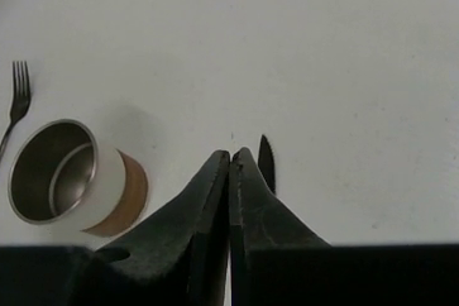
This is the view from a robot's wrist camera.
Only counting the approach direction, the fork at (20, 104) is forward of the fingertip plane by 0.240m.
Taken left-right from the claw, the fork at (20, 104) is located 0.227m left.
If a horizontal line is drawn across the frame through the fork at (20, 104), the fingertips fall below it.
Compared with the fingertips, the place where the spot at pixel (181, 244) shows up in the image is lower.
